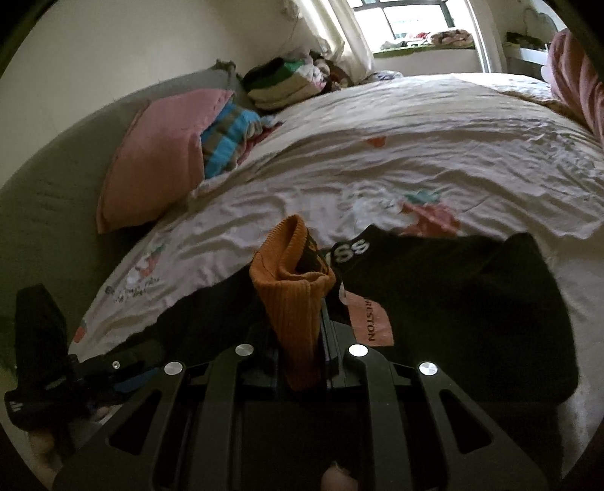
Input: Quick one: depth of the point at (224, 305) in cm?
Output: 27.9 centimetres from the camera.
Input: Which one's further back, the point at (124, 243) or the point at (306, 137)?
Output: Looks like the point at (124, 243).
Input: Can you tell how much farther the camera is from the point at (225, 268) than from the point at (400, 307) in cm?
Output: The point at (225, 268) sits 16.1 centimetres further back.
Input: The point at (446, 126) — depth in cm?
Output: 37.3 centimetres from the camera.
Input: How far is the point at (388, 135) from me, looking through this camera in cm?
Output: The point at (388, 135) sits about 42.3 centimetres away.
